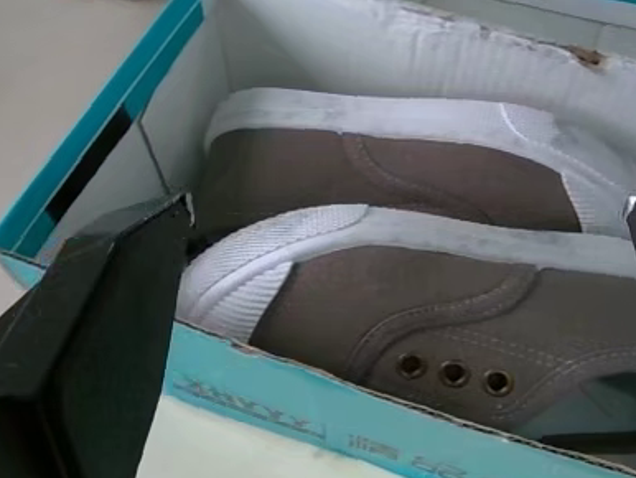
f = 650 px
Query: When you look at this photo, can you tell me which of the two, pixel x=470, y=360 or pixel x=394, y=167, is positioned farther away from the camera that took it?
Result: pixel x=394, y=167
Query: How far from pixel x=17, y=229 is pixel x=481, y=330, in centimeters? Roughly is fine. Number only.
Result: 13
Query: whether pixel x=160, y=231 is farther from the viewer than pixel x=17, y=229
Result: No.
